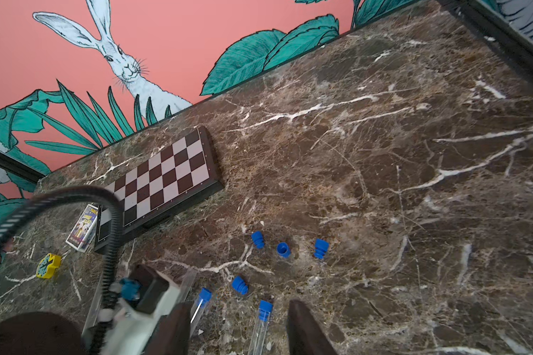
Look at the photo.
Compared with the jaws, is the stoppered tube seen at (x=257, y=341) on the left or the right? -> right
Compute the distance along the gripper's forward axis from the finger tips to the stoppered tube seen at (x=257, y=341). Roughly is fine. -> 12 centimetres
